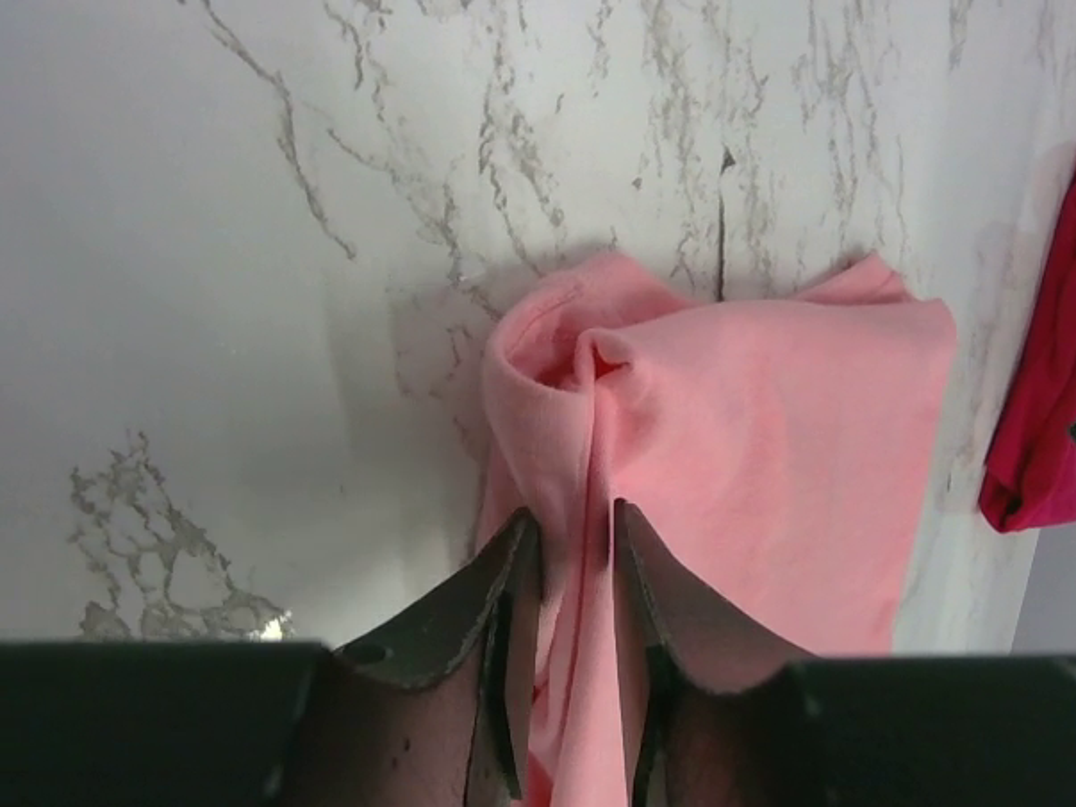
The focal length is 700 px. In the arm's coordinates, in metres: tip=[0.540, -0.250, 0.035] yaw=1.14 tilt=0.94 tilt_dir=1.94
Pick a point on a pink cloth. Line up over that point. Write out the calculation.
Pink cloth: at (1041, 482)
Where the gripper would land: (573, 518)
Offset right in the image ~ 0.393 m
Offset up in the image ~ -0.088 m, ignoring height (the point only appears above the landing spot because of the viewpoint)
Image right, in the arm's axes = (cos(yaw), sin(yaw)) = (cos(1.14), sin(1.14)) = (0.418, 0.909)
Image up, in the arm's axes = (-sin(yaw), cos(yaw)) = (-0.909, 0.418)
Move = offset right * image right + offset up * image up = 0.393 * (0.418, 0.909) + (-0.088) * (-0.909, 0.418) = (0.244, 0.320) m
Goal = tip + move = (0.540, -0.250) + (0.244, 0.320) = (0.784, 0.070) m
Distance to move = sqrt(0.244**2 + 0.320**2) = 0.402 m
Already lined up (within 0.02 m)? 0.402 >= 0.02, so no
